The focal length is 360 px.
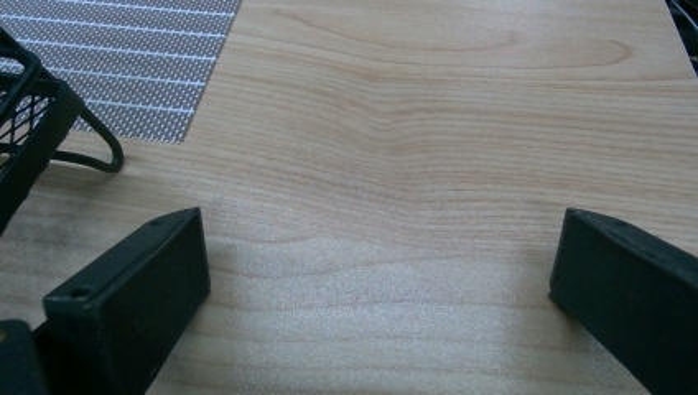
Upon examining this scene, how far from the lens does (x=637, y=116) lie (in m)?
0.122

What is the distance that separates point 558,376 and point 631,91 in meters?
0.104

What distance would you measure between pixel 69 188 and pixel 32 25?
84 millimetres

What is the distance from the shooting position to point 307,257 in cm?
10.0

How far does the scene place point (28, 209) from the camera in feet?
0.347

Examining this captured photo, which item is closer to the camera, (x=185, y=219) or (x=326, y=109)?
(x=185, y=219)

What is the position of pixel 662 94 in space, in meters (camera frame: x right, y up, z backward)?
(0.112, 0.037, -0.126)

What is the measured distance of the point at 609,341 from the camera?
0.072 metres

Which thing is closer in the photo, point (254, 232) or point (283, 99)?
point (254, 232)

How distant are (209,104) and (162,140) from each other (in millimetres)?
20

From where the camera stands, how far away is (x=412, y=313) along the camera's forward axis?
0.093m

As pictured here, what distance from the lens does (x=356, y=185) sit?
4.32 inches

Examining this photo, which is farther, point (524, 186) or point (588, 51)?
point (588, 51)

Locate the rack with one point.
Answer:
[32, 124]

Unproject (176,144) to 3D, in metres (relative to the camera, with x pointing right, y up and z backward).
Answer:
(-0.056, 0.018, -0.116)

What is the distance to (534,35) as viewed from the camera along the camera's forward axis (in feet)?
0.456

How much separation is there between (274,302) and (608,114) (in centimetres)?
12.6

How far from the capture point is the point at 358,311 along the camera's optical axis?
0.093 m
